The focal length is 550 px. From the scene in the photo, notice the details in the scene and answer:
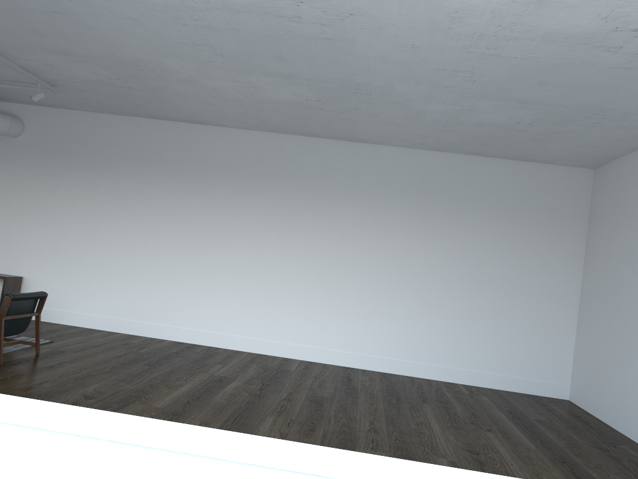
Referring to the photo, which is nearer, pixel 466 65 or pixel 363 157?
pixel 466 65

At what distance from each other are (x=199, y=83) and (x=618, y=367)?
5.75 metres

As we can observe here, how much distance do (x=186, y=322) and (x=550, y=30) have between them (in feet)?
20.1

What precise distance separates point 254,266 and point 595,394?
15.7 ft

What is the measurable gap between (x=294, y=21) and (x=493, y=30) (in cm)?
149

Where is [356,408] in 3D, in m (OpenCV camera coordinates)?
(0.37, 1.70, 5.58)

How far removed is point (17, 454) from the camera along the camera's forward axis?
2535 millimetres

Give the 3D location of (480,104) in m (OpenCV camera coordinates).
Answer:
(1.65, -1.38, 5.65)

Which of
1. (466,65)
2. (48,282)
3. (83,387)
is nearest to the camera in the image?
(466,65)

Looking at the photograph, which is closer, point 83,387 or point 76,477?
point 76,477

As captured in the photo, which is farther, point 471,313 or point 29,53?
point 471,313

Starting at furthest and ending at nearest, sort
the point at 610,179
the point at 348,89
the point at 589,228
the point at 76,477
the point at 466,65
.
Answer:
the point at 589,228
the point at 610,179
the point at 348,89
the point at 466,65
the point at 76,477

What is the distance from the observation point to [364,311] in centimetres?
790

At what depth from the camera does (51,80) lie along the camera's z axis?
694cm

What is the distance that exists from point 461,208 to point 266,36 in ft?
13.9

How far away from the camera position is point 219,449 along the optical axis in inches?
87.2

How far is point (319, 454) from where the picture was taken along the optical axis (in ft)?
7.58

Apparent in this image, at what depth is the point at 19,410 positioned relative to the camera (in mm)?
2366

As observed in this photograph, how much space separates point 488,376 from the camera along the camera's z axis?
25.2 feet

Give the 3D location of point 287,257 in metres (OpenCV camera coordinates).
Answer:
(-0.46, 0.26, 8.03)

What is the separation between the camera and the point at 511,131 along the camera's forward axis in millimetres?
6481

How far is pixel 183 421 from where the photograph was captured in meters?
4.41

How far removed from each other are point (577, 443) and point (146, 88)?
6133 millimetres
